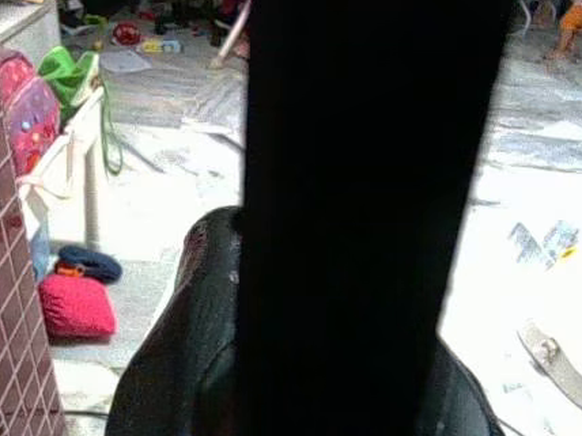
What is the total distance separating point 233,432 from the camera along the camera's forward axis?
60 millimetres

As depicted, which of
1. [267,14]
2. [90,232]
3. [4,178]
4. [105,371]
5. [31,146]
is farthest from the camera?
[90,232]

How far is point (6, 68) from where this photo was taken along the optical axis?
2.556 ft

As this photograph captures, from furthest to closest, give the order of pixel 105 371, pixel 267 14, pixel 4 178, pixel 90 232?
pixel 90 232 > pixel 105 371 > pixel 4 178 > pixel 267 14

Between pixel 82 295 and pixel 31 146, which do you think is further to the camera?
pixel 82 295

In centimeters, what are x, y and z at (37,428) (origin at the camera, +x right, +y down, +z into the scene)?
(-35.1, 29.1, 73.0)

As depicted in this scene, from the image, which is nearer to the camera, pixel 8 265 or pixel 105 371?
pixel 8 265

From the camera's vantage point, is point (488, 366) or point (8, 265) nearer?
point (8, 265)

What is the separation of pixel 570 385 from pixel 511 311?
209mm

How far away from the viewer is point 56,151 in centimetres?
85.0

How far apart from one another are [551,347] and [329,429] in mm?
1169

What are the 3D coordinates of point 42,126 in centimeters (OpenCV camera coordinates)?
(-37.9, -14.0, 81.6)

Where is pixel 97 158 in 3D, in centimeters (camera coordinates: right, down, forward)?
(-39.5, -12.2, 109.5)

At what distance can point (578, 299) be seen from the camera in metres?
1.23

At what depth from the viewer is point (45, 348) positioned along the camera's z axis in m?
0.75

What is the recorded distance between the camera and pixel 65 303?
3.283 ft

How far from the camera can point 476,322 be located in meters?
1.19

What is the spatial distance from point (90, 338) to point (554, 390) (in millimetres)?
874

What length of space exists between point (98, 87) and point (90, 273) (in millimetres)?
381

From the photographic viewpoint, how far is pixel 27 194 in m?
0.76

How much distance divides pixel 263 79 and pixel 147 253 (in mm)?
1246

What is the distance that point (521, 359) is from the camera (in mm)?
1122
